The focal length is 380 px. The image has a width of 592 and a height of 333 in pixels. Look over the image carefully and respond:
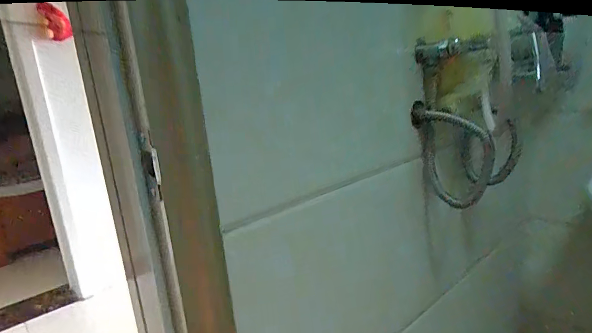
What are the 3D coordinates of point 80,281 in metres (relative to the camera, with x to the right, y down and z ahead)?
(-1.370, 0.734, 2.390)

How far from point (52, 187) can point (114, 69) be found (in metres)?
2.383

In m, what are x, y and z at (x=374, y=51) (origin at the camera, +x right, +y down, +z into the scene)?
(0.094, -0.138, 0.449)

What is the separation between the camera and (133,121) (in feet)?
1.198

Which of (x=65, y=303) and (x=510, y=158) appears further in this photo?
(x=65, y=303)

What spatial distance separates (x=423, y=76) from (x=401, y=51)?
0.118m

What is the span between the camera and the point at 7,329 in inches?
81.25

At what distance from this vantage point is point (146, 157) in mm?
367

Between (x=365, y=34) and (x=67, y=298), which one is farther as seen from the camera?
(x=67, y=298)

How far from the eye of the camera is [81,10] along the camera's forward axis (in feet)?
1.362

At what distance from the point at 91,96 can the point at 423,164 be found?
521 millimetres

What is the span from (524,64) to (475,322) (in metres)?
0.590

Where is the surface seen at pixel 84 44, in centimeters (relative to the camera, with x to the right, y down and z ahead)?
(-23.3, -13.4, 41.3)

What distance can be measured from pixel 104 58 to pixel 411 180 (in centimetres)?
50.1

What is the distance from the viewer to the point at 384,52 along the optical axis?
483 mm

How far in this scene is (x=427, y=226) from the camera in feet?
2.438

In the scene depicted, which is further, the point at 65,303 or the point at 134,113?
the point at 65,303

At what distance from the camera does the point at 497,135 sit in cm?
61.1

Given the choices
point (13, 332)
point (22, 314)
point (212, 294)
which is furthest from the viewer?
point (22, 314)

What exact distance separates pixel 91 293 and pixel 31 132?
3.454ft

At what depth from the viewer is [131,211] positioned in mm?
450

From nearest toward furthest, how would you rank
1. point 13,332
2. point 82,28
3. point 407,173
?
point 82,28
point 407,173
point 13,332

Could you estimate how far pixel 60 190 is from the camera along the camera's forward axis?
2.307 meters
